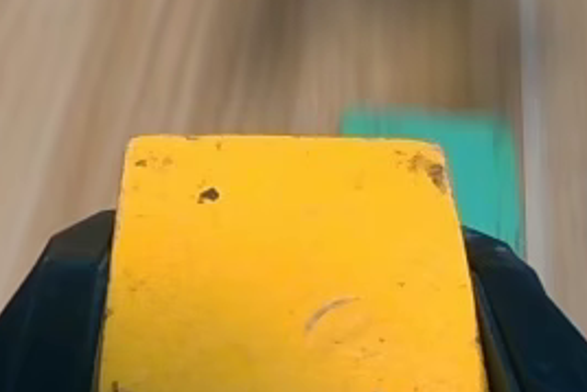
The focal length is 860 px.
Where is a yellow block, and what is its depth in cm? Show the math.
Location: (290, 314)
Edge pixels: (101, 340), (480, 340)
Size in the image = 480 - 101 = 379 px
True size ≈ 4.1 cm
Distance from the camera = focal length · true size / size in the image = 860 · 4.1 / 379 = 9.3 cm
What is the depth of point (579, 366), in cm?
8.7
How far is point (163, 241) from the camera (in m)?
0.10
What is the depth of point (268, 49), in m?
0.33
